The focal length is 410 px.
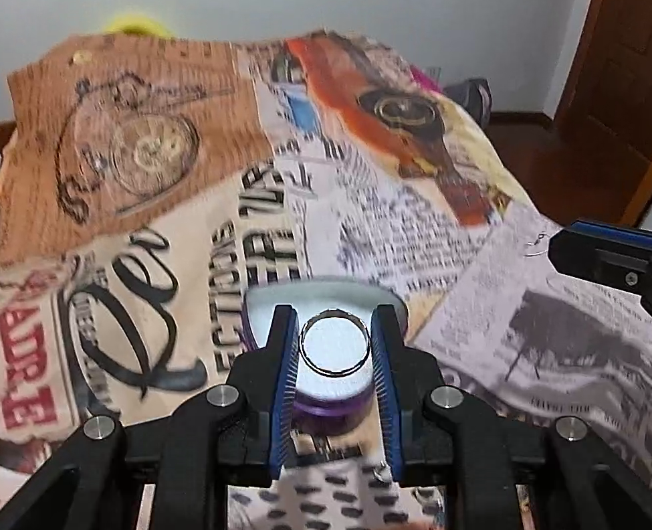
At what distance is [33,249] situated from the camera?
16.73 inches

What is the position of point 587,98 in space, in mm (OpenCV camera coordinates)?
(1351, -815, 1672)

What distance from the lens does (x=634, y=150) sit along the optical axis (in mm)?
1470

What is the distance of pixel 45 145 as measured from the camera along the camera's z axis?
46.3cm

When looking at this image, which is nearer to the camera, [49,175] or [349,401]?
[349,401]

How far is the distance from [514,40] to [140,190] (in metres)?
1.894

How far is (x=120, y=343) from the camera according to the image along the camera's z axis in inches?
10.14

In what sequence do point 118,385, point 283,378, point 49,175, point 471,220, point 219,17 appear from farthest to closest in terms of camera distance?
point 219,17
point 49,175
point 471,220
point 118,385
point 283,378

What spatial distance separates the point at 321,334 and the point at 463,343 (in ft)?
0.556

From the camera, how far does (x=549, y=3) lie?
4.923ft

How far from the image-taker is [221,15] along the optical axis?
1.178 meters

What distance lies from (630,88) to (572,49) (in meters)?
0.435

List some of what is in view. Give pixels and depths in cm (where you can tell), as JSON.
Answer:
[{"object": "newspaper-print spread", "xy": [175, 219], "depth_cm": 35.9}, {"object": "silver ring", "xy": [334, 369]}, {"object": "purple heart-shaped tin", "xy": [336, 403], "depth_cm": 19.4}]

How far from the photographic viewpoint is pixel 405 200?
1.253 feet

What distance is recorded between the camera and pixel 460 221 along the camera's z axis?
0.371m

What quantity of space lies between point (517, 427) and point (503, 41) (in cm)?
204.5

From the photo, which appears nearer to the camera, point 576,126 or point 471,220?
point 471,220

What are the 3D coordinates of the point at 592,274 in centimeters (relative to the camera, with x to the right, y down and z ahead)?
(9.8, 0.6, 12.9)
